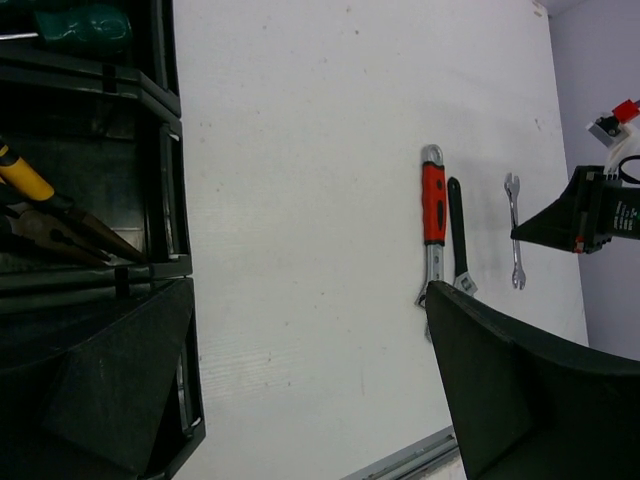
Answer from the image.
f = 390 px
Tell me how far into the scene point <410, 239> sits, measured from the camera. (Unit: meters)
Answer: 0.476
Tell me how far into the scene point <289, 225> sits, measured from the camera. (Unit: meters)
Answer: 0.380
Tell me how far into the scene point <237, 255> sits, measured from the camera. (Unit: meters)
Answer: 0.346
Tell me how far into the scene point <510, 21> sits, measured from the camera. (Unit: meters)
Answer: 0.681
